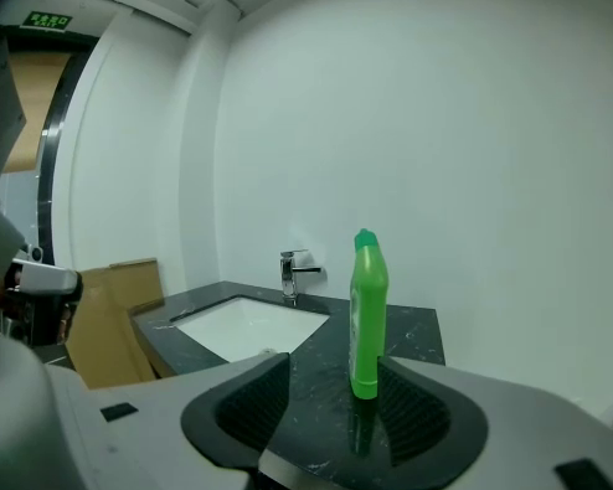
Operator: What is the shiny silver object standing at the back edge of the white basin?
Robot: It is a faucet.
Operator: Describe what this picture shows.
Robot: A gripper with black fingertips is around a green bottle on a dark countertop with a white sink and a chrome faucet, against a white wall.
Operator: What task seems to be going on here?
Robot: A gripper seems to be picking up or setting down a bottle on a countertop beside a sink.
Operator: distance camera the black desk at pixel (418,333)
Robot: 34.8 centimetres.
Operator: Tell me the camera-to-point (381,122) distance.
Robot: 51.9 centimetres.
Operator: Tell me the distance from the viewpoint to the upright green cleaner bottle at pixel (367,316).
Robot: 19.6 centimetres.
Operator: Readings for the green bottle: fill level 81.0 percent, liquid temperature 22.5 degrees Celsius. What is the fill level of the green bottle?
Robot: The fill level of the green bottle is 81.0 percent.
